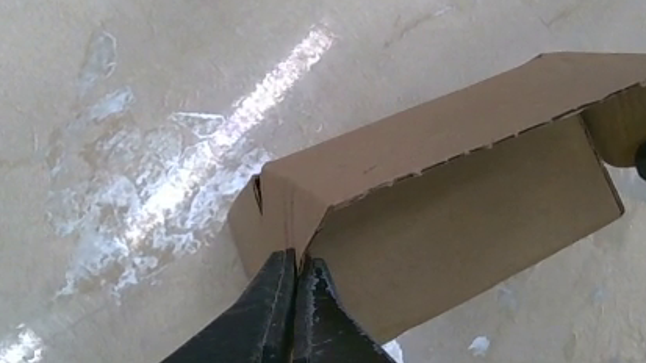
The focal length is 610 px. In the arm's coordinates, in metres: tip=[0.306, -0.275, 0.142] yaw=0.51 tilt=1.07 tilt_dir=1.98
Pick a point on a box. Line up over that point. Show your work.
Box: pixel (438, 201)
Where the gripper would land: (253, 284)
Error right in the image ≈ 0.047 m
Error up in the image ≈ 0.023 m
Image right, in the arm's axes = (cos(yaw), sin(yaw)) = (cos(0.51), sin(0.51)) = (0.873, 0.488)
Image up, in the arm's axes = (-sin(yaw), cos(yaw)) = (-0.488, 0.873)
Move = error right × image right + error up × image up = 0.047 × (0.873, 0.488) + 0.023 × (-0.488, 0.873) = (0.030, 0.043) m
Target = tip + move = (0.306, -0.275) + (0.030, 0.043) = (0.336, -0.232) m
Length of the move = √(0.030² + 0.043²) = 0.052 m
Already lined up (within 0.02 m)? 0.052 ≥ 0.02, so no
